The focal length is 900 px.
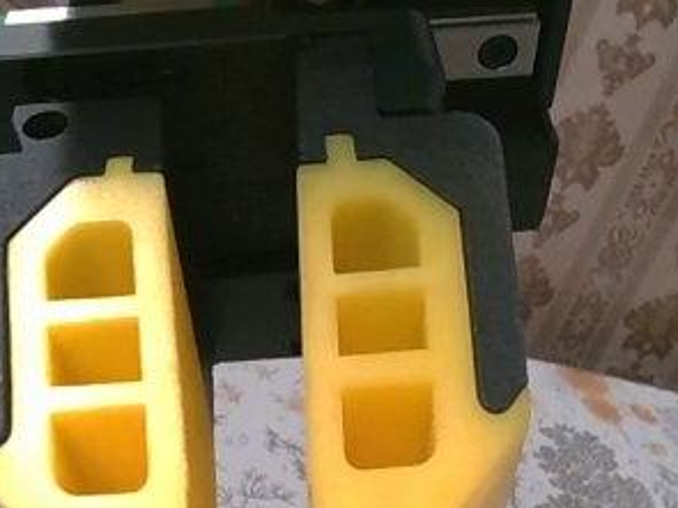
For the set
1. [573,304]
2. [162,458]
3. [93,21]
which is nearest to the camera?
[162,458]

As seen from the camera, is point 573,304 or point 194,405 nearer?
point 194,405

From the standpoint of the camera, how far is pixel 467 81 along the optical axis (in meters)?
0.15

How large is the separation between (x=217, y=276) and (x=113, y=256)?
39mm

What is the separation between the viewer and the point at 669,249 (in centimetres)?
79.5

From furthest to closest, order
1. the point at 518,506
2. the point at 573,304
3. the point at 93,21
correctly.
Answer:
the point at 573,304, the point at 518,506, the point at 93,21

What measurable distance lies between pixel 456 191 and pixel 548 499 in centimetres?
50.9

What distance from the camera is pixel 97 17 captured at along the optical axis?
0.13 meters

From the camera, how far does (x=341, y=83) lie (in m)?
0.13

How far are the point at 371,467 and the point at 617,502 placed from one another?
54.2 cm

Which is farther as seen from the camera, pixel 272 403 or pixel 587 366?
pixel 587 366

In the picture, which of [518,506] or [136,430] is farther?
[518,506]

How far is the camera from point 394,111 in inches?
4.89

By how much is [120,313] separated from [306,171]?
0.100 ft

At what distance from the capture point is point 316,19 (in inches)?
5.26

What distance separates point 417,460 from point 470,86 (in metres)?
0.07

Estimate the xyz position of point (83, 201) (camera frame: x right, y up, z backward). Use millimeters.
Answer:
(-33, 7, -117)

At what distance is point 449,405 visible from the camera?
10.4cm

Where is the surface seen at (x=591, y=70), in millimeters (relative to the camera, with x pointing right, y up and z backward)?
(192, 138, -718)

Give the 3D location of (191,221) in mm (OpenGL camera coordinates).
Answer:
(-24, 5, -149)

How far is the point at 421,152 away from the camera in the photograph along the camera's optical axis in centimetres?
12.1

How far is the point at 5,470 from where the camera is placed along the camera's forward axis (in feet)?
0.33
